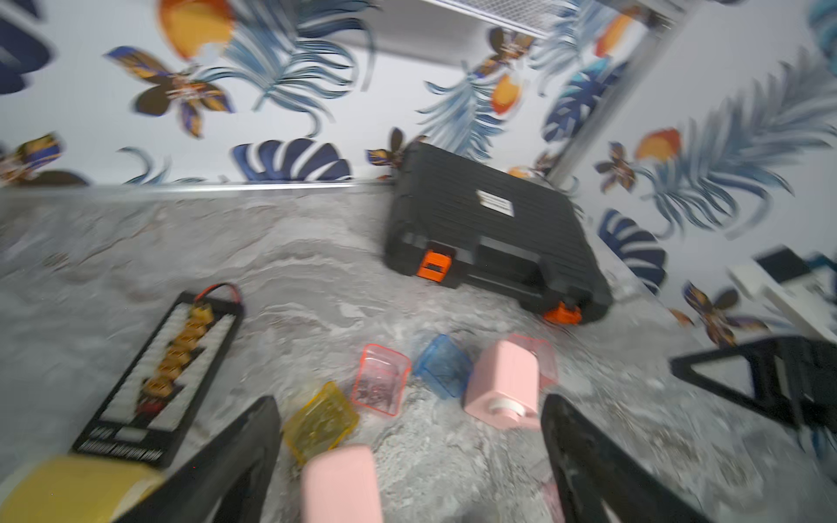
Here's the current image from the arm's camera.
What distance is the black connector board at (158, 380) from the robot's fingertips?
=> 0.292 metres
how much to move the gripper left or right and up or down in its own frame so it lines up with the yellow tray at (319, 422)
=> left 0.095 metres, down 0.195 metres
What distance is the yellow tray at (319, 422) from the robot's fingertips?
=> 0.252 metres
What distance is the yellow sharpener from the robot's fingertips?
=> 0.224 metres
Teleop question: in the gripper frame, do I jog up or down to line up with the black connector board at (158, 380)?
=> down
